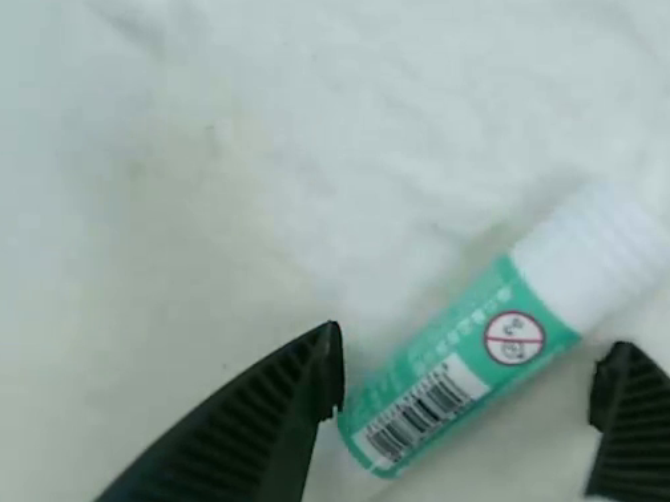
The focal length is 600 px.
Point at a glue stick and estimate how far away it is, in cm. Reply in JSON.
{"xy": [596, 251], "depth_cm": 11.9}
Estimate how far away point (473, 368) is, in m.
0.13
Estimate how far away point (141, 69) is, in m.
0.14
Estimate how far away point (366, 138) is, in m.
0.13
